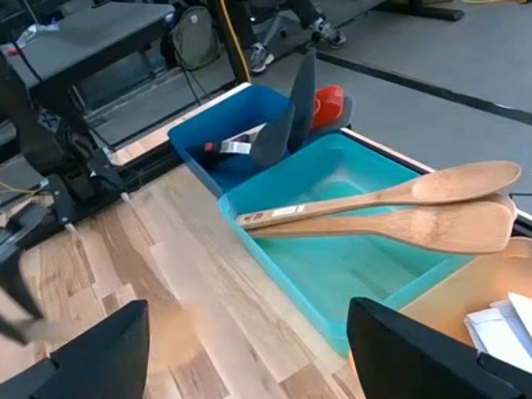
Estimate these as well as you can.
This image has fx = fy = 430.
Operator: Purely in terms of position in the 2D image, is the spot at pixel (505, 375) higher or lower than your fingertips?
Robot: The spot at pixel (505, 375) is lower in the 2D image.
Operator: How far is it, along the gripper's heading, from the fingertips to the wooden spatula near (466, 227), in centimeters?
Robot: Roughly 25.2 cm ahead of the tips.
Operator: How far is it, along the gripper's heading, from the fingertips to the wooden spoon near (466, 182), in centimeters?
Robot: Roughly 28.2 cm ahead of the tips.
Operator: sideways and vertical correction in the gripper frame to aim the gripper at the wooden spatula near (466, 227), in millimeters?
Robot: It's 203 mm to the right and 62 mm down.
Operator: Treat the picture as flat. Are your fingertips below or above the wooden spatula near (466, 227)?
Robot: The fingertips appear below the wooden spatula near (466, 227) in the picture.
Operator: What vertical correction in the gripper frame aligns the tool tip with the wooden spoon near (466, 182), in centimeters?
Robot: The up/down offset of the wooden spoon near (466, 182) from the tool axis, in gripper coordinates, is 2.9 cm down.
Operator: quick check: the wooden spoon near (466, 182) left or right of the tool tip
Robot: Right, I think.
